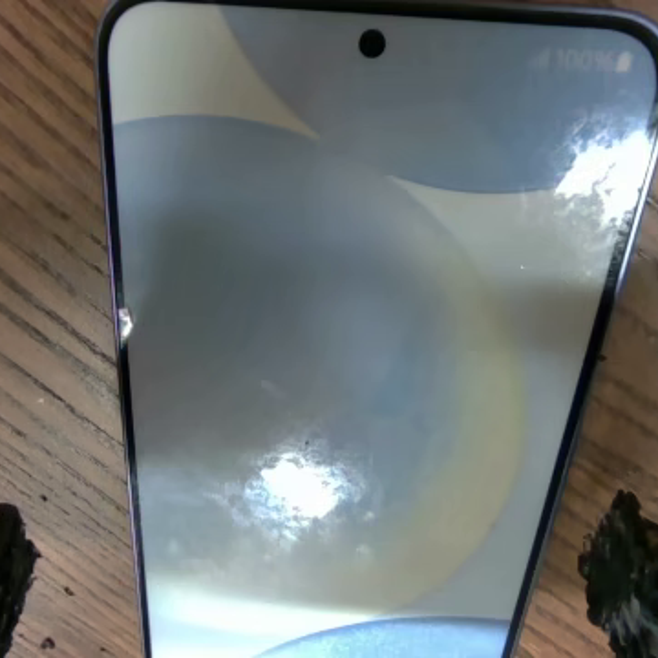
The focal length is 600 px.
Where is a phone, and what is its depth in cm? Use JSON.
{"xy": [382, 156], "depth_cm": 8.0}
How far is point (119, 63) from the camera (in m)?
0.08
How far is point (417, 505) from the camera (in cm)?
10.2
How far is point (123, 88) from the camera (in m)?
0.08
